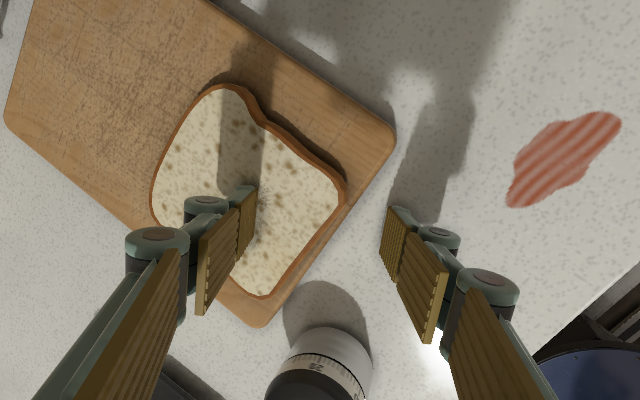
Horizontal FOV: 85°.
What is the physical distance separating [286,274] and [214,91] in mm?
119

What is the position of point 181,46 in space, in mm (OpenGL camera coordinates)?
(-88, 97, -222)

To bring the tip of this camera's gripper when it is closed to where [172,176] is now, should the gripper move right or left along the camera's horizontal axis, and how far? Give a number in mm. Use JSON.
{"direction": "left", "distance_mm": 96}

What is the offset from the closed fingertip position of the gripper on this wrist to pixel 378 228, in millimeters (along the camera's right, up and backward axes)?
(39, 0, -32)

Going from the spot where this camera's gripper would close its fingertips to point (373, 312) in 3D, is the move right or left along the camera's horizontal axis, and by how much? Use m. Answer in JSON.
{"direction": "right", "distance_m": 0.037}

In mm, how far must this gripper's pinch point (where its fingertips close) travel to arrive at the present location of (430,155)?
82

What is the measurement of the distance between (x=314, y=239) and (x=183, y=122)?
0.358ft

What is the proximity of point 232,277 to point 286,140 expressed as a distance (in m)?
0.098

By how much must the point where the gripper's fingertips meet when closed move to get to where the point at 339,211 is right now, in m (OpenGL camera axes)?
(0.011, 0.012, -0.001)

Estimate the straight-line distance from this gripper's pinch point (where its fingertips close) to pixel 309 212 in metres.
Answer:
0.015

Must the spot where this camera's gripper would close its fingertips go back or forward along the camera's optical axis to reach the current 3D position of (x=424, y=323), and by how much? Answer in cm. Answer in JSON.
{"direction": "back", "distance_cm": 6.2}

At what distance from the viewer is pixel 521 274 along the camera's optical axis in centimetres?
21.1

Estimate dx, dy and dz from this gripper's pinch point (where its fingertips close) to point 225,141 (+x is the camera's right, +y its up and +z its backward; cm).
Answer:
(-5.7, 5.4, -1.3)

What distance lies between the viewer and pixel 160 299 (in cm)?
9.5

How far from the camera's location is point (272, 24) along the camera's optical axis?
0.738 feet

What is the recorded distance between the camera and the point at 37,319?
13.85 inches

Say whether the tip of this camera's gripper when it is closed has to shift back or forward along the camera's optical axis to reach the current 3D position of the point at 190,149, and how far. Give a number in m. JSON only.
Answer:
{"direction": "forward", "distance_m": 0.021}

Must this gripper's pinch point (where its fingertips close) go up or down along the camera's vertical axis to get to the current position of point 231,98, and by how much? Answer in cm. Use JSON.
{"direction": "up", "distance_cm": 7.8}

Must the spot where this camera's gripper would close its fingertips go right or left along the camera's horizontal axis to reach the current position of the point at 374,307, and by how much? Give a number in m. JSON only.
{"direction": "right", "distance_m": 0.038}

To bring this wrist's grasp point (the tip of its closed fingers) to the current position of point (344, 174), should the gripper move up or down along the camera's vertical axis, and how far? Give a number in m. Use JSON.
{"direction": "up", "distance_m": 0.034}
